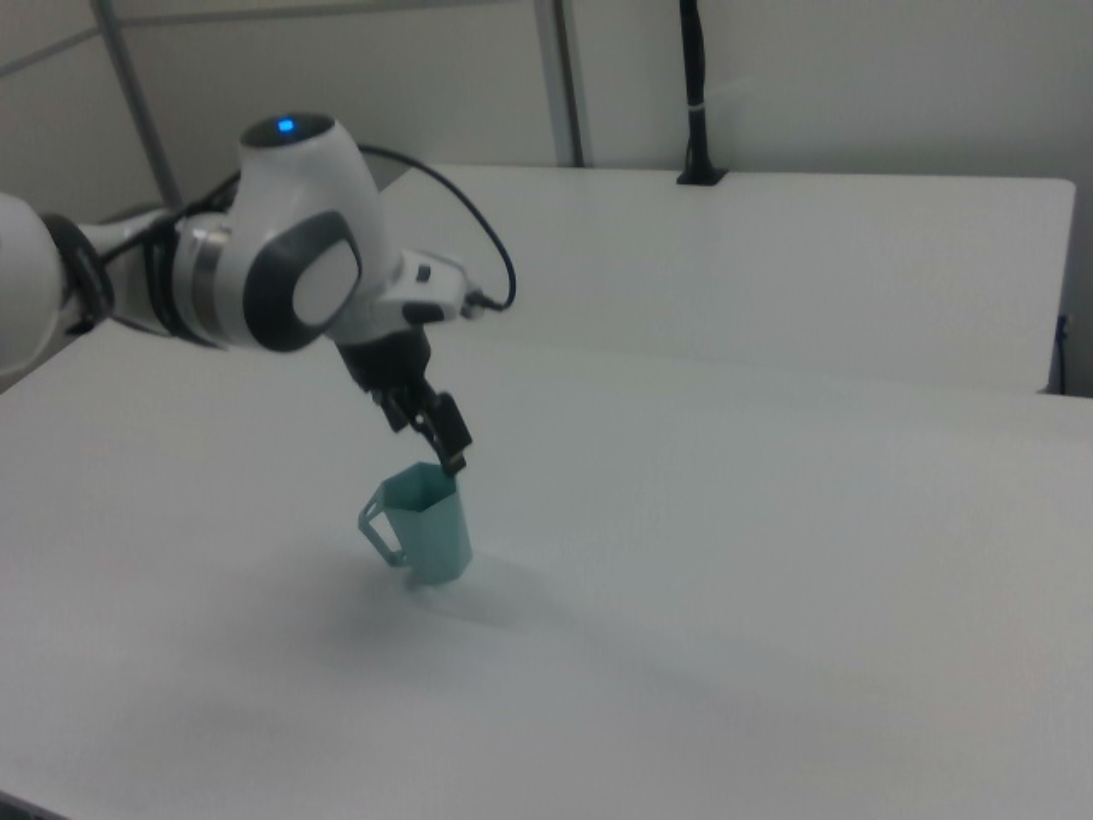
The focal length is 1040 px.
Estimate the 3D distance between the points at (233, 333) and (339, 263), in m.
0.088
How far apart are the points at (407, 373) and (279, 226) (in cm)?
20.0
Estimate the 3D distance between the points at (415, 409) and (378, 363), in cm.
6.4
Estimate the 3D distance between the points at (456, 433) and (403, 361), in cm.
9.0
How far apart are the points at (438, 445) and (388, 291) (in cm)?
16.1
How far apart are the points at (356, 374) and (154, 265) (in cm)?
20.1
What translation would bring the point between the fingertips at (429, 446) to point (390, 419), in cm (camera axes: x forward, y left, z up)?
1.2, 3.9, 2.6
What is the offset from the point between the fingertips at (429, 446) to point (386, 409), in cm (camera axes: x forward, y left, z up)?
0.4, 4.1, 3.6
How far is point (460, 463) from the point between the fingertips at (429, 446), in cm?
5.6
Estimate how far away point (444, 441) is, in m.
0.887
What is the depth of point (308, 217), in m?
0.724
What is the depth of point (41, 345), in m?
0.553
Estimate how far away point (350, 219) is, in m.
0.760
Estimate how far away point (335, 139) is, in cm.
73.6
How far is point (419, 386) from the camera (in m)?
0.889
